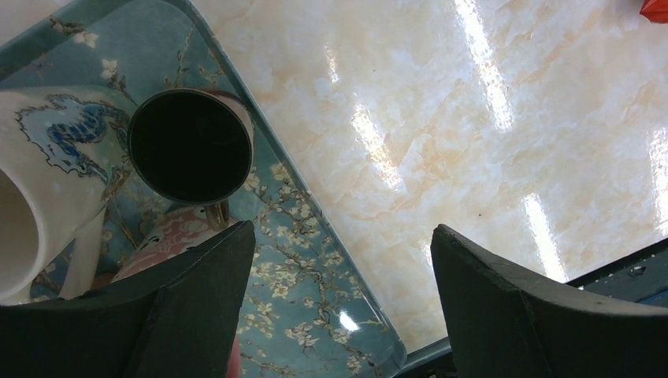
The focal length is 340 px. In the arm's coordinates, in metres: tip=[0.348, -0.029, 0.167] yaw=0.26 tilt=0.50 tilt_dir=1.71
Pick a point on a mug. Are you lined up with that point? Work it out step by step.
Mug: pixel (65, 167)
Going straight down, the gripper lands at: (328, 147)
Gap right in the image ≈ -0.128 m
Gap up in the image ≈ 0.024 m (as if seen from straight overhead; perspective puts the point's pixel below the landing spot)
Image right, in the arm's axes = (cos(yaw), sin(yaw)) = (cos(0.26), sin(0.26)) = (0.966, 0.257)
Image up, in the arm's axes = (-sin(yaw), cos(yaw)) = (-0.257, 0.966)
Move = gap right × image right + gap up × image up = -0.128 × (0.966, 0.257) + 0.024 × (-0.257, 0.966) = (-0.130, -0.010) m
New position = tip + move = (0.348, -0.029) + (-0.130, -0.010) = (0.218, -0.039) m
Distance to move = √((-0.130)² + (-0.010)²) = 0.130 m
Lined up (within 0.02 m)? 0.130 ≥ 0.02, so no
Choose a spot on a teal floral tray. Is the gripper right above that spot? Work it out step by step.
Teal floral tray: pixel (135, 46)
Going straight down, the gripper lands at: (328, 147)
Gap right in the image ≈ -0.136 m
Gap up in the image ≈ 0.079 m
Image right, in the arm's axes = (cos(yaw), sin(yaw)) = (cos(0.26), sin(0.26)) = (0.966, 0.257)
Image up, in the arm's axes = (-sin(yaw), cos(yaw)) = (-0.257, 0.966)
Move = gap right × image right + gap up × image up = -0.136 × (0.966, 0.257) + 0.079 × (-0.257, 0.966) = (-0.152, 0.041) m
New position = tip + move = (0.348, -0.029) + (-0.152, 0.041) = (0.196, 0.012) m
Distance to move = √((-0.152)² + 0.041²) = 0.157 m
Lined up (within 0.02 m)? 0.157 ≥ 0.02, so no
